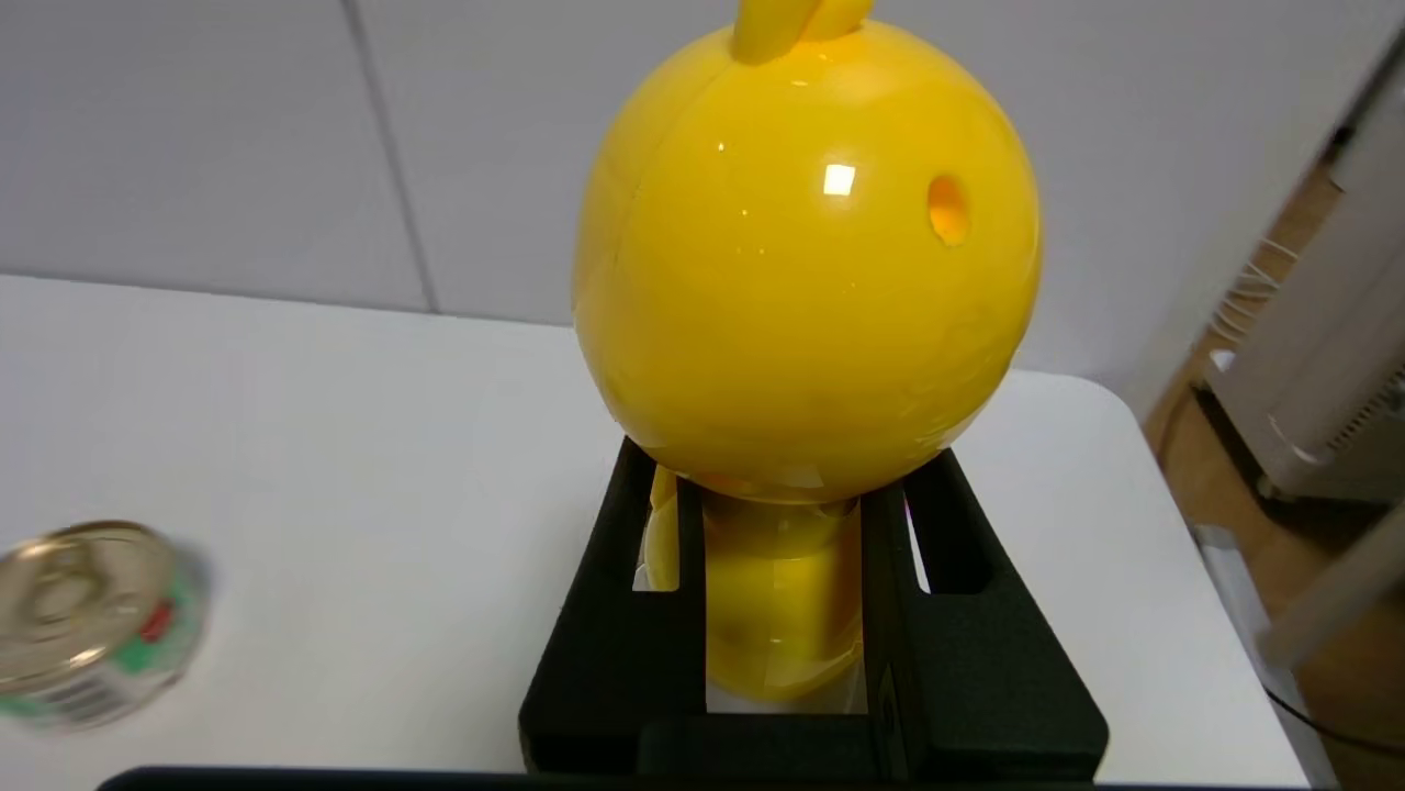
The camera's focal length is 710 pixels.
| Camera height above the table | 10in. |
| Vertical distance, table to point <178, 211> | 2in. |
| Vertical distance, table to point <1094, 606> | 0in. |
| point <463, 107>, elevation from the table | 5in. |
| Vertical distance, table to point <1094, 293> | 2in. |
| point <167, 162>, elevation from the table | 3in. |
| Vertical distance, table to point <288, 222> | 2in. |
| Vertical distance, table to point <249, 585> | 0in. |
